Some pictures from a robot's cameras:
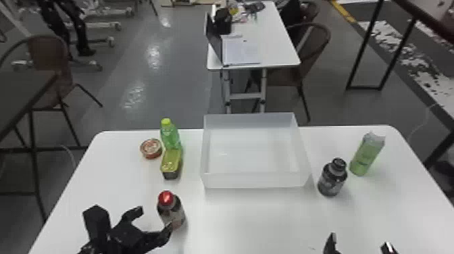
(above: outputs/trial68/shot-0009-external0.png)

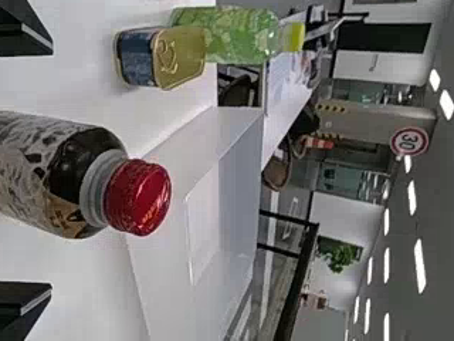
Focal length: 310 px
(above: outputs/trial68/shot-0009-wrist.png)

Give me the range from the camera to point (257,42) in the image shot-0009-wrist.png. approximately 33.0 centimeters
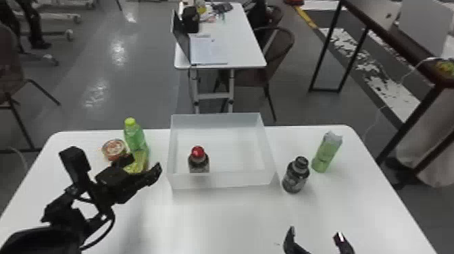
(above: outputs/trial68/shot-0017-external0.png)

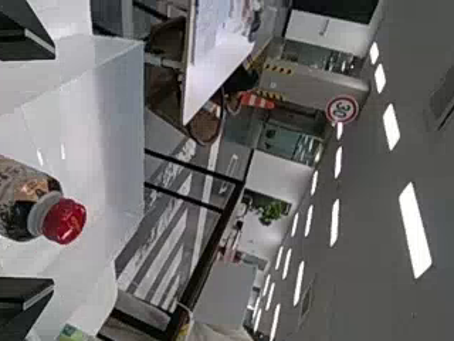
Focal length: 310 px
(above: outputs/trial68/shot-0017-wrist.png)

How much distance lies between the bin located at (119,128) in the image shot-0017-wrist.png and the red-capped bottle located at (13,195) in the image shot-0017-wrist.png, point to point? approximately 25.2 centimeters
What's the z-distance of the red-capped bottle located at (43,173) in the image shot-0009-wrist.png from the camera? approximately 14.1 centimeters
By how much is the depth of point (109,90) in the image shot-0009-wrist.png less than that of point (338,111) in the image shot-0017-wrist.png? 454.3 centimeters
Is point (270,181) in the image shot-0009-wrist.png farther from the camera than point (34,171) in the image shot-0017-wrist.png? yes
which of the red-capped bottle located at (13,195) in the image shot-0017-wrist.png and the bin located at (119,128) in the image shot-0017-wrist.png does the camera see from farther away the bin
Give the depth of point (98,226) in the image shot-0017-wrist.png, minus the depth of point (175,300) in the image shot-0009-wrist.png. 16.7 centimeters
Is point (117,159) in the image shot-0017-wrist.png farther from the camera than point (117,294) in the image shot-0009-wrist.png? yes
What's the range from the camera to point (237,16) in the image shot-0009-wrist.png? approximately 33.2 centimeters
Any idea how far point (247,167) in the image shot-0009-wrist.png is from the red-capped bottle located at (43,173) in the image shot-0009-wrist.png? approximately 44.2 centimeters
